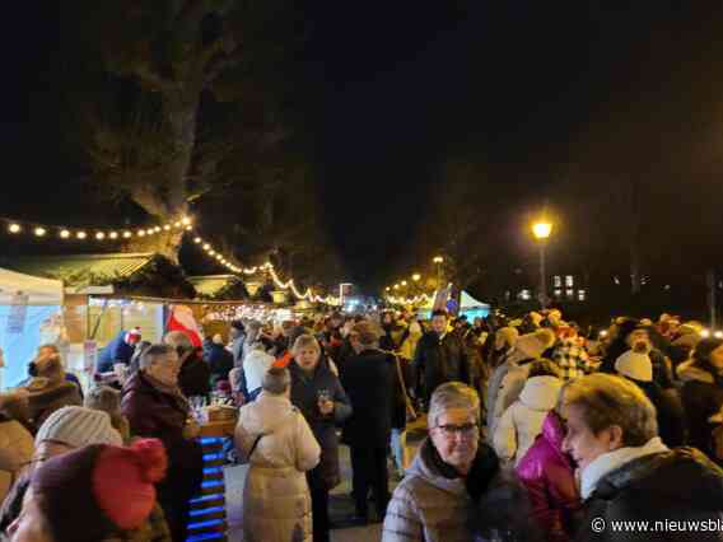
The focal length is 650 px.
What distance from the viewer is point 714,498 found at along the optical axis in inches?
81.6

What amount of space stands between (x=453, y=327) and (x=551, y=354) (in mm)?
3854

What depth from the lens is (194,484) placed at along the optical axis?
162 inches

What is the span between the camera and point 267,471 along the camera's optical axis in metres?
4.58

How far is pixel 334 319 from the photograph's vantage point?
16487 millimetres

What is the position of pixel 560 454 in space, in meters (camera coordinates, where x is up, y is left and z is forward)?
(-0.90, -0.97, 3.16)

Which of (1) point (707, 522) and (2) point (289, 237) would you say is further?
(2) point (289, 237)

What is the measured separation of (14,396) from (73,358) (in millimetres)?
7443

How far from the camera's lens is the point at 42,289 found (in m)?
9.82

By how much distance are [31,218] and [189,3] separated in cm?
921

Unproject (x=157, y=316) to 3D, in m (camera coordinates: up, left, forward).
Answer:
(-1.10, 4.99, 15.80)

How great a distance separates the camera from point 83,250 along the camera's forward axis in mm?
19768

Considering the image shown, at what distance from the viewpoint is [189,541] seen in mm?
5029

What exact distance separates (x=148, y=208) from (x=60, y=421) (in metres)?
17.5

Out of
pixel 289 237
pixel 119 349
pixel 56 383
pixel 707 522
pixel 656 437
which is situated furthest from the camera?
pixel 289 237

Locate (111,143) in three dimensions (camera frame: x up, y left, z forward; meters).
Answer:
(3.46, 6.77, 17.54)

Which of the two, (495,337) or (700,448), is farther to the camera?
(495,337)

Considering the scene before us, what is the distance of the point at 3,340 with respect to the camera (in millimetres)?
10014

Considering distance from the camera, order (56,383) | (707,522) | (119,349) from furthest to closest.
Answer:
(119,349) > (56,383) > (707,522)

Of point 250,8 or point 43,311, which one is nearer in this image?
point 43,311

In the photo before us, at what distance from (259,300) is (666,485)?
27.9 meters

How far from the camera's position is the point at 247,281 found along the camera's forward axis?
1416 inches

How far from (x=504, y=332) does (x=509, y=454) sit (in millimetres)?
5240
